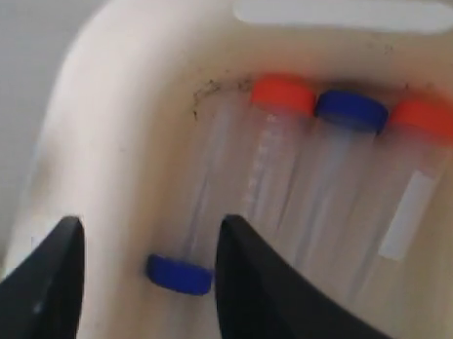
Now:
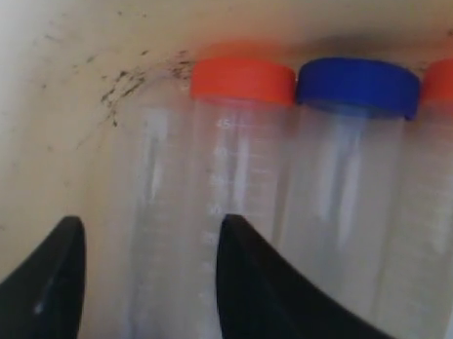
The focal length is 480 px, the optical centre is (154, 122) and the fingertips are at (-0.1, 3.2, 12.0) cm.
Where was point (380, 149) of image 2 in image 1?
[359, 150]
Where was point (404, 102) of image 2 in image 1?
[377, 124]
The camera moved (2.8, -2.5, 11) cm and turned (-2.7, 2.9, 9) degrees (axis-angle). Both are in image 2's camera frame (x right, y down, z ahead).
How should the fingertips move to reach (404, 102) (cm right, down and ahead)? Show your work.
Match in image 1: (377, 124)
Lens distortion: small
With the camera's turn undone = (377, 124) rotated by (2.7, -2.9, -9) degrees = (345, 69)
Parallax in x = 345 - 404 = -59 px
Pixels from centre = 345 - 154 = 191 px
Depth = (focal length × move right - pixels from centre × move ahead) / parallax = (480 × 2.8 - 191 × 11) / (-59) = (1344 - 2101) / (-59) = -757 / (-59) = 12.8 cm
Right of the camera = (x - centre x) × depth / focal length = (404 - 154) × 12.8 / 480 = 6.7 cm
Down from the camera = (y - centre y) × depth / focal length = (102 - 122) × 12.8 / 480 = -0.5 cm
From the fingertips = (right, down, depth) - fingertips = (6.7, -0.5, 12.8) - (-0.1, 3.2, 12.0) = (6.8, -3.7, 0.8) cm
If I closed now, would that point be between the fingertips? no
